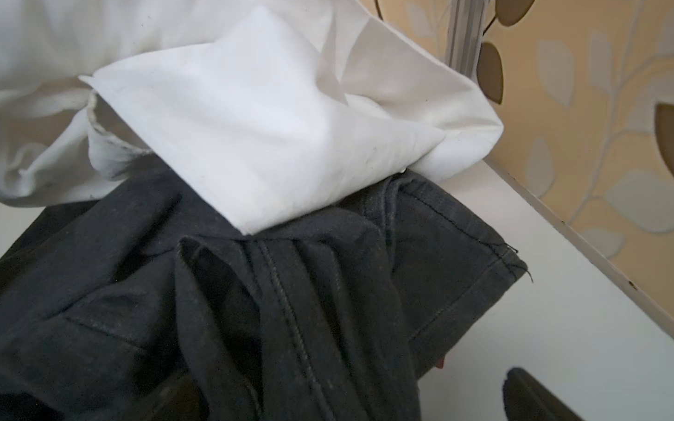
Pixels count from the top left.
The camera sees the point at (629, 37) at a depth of 9.9 inches.
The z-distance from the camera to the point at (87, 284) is 4.8 inches.
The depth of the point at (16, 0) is 5.0 inches.
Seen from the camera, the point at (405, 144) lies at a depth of 6.5 inches.
